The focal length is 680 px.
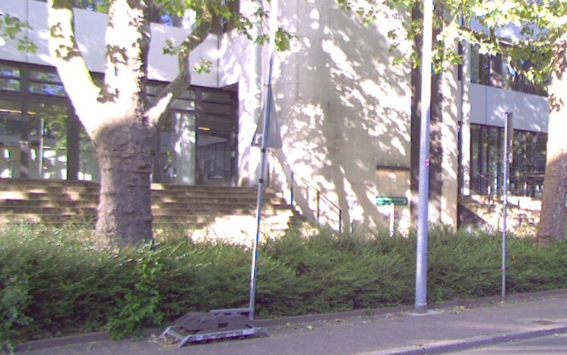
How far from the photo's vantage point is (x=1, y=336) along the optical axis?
25.1 feet

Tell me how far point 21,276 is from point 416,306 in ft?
18.2

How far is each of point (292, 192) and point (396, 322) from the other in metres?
9.29

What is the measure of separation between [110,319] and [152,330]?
0.49 meters

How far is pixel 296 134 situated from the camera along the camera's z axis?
19411 millimetres

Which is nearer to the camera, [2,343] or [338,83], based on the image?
[2,343]

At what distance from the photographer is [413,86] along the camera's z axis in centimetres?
2097

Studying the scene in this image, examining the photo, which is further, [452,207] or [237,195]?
[452,207]

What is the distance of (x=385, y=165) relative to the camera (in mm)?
20105

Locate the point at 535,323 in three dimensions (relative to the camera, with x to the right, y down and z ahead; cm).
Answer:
(362, 203, 925)

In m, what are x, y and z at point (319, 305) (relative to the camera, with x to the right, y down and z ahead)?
(0.51, 1.76, 9.69)

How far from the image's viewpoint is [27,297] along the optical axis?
7.90 meters

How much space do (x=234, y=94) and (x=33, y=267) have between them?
16190 mm

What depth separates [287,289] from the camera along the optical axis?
9471mm

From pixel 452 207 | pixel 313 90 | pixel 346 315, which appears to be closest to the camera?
pixel 346 315

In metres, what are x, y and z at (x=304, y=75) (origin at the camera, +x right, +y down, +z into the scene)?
(0.66, -2.77, 19.43)

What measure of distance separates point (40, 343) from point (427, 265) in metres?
5.53

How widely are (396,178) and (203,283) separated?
12374mm

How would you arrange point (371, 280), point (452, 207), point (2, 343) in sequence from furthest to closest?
point (452, 207)
point (371, 280)
point (2, 343)

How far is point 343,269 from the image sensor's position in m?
10.4

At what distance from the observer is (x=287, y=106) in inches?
770

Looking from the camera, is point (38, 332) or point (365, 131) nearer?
point (38, 332)

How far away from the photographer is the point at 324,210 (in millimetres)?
19273
